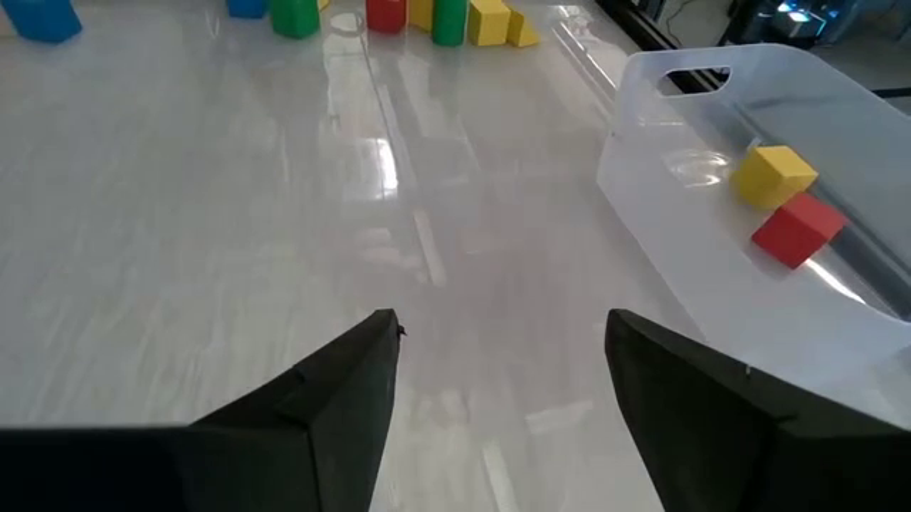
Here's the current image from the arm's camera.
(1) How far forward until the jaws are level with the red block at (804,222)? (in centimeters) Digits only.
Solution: 16.1
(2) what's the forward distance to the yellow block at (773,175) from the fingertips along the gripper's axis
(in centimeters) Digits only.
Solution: 20.3
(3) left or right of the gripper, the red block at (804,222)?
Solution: right
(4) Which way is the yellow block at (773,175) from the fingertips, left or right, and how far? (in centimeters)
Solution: 19.7 right
